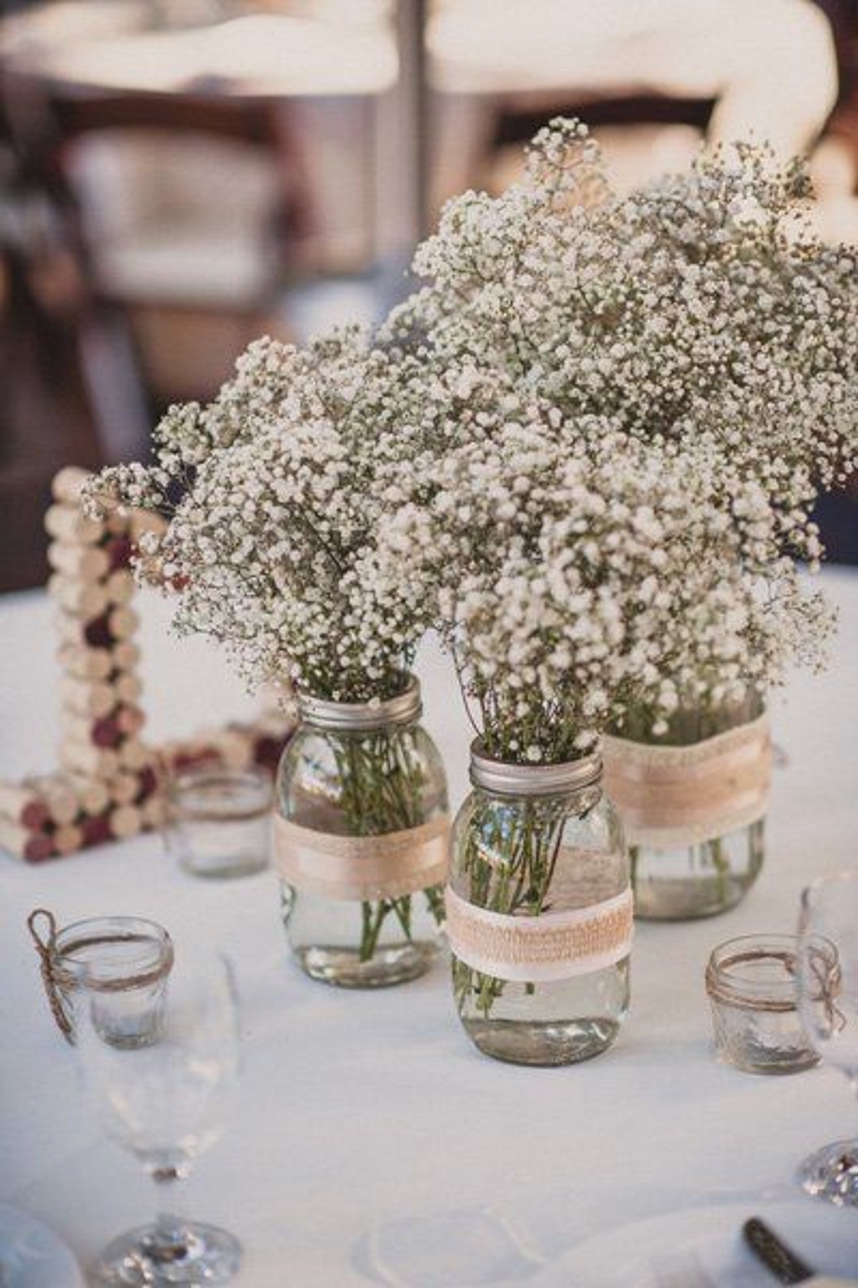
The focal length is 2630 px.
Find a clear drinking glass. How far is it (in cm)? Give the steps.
Position in the image: (168, 1117)
Opposite edges: (159, 1284), (176, 954)
Size in the image = sqrt((176 - 159)**2 + (1284 - 954)**2) = 330 px
Physical size ~ 15.2 cm
Depth = focal length * physical size / size in the image = 2630 * 15.2 / 330 = 121.1 cm
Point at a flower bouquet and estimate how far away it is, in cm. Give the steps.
Position in the image: (309, 634)
Opposite edges: (252, 350), (387, 982)
Size in the image = sqrt((387 - 252)**2 + (982 - 350)**2) = 646 px
Physical size ~ 35.5 cm
Depth = focal length * physical size / size in the image = 2630 * 35.5 / 646 = 144.5 cm
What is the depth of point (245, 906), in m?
1.642
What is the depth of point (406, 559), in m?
1.319
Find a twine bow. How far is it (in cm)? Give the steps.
Position in the image: (50, 969)
Opposite edges: (37, 909), (71, 1044)
Size in the image = sqrt((71 - 37)**2 + (1044 - 909)**2) = 139 px
Physical size ~ 7.7 cm
Depth = focal length * physical size / size in the image = 2630 * 7.7 / 139 = 145.7 cm
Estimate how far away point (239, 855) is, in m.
1.691
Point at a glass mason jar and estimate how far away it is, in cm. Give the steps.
Position in the image: (541, 911)
Opposite edges: (533, 765), (545, 1061)
Size in the image = sqrt((545 - 533)**2 + (1061 - 765)**2) = 296 px
Physical size ~ 15.7 cm
Depth = focal length * physical size / size in the image = 2630 * 15.7 / 296 = 139.5 cm
